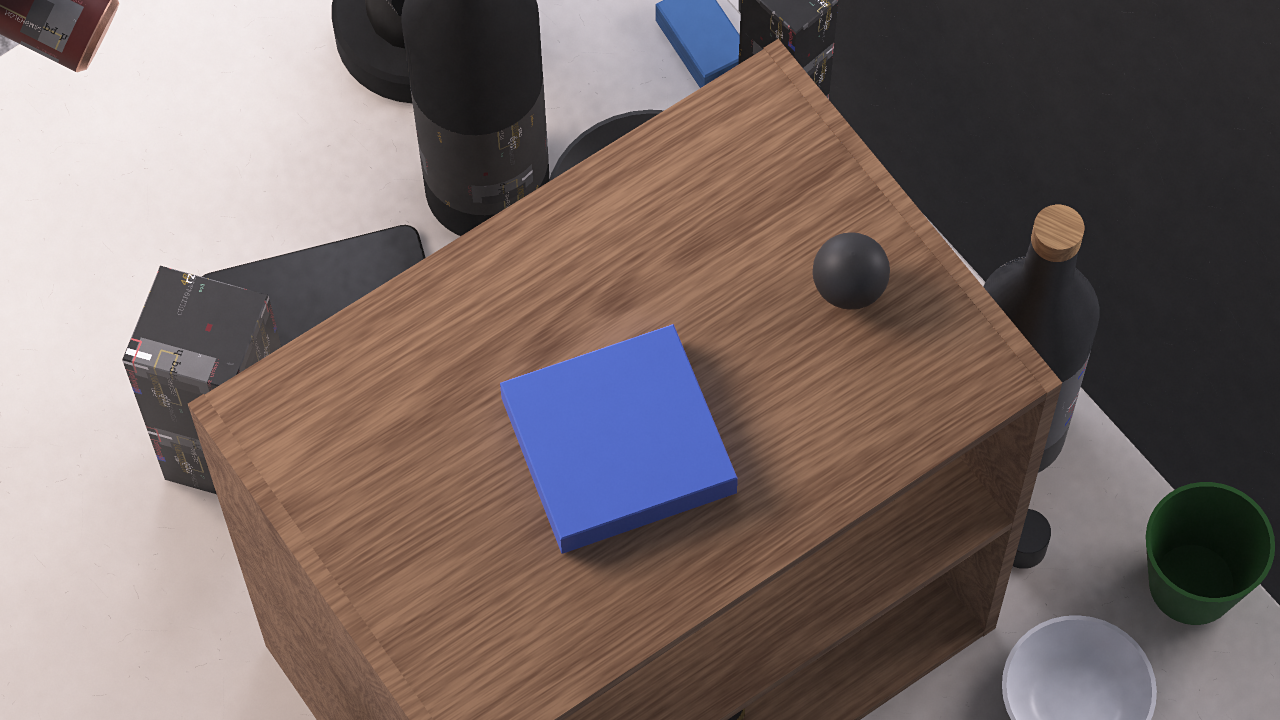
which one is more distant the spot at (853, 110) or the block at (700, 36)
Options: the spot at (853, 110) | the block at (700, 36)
the spot at (853, 110)
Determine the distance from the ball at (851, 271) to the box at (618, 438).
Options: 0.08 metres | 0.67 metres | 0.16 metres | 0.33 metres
0.16 metres
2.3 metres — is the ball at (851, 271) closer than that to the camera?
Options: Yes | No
Yes
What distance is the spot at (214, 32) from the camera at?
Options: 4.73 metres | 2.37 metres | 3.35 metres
2.37 metres
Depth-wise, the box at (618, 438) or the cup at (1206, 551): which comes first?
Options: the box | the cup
the box
